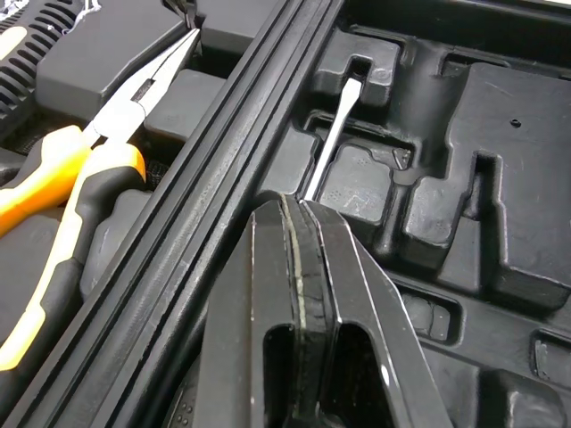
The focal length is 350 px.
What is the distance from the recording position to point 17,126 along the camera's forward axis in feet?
0.414

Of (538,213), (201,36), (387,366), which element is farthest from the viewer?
(201,36)

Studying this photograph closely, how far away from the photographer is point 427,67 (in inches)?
5.56

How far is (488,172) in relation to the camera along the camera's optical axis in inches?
4.36

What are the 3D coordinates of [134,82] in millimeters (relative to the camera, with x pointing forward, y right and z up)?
(123, -54, 46)

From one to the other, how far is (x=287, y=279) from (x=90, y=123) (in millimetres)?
95

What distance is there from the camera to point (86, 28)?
13.3cm

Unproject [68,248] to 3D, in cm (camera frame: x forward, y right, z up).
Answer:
(9.2, -5.8, -0.9)

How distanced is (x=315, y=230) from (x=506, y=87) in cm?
10.0

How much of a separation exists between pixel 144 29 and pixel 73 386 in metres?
0.122

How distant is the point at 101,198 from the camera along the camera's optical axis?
0.327 ft

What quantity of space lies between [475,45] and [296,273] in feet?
0.461

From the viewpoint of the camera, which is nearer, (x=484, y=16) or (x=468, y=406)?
(x=468, y=406)

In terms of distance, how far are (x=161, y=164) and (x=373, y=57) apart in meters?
0.086

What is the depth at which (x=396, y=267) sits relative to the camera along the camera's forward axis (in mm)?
106

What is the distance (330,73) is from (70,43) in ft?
0.318

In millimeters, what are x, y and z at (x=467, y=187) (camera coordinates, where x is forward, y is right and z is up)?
(106, 55, 8)

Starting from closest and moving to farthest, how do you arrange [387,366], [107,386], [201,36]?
[387,366] → [107,386] → [201,36]

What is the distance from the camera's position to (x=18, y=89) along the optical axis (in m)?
0.123

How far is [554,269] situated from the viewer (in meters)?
0.093

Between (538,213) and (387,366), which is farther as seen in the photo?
(538,213)

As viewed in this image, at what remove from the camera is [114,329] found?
0.259ft

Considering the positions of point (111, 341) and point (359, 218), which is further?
point (359, 218)
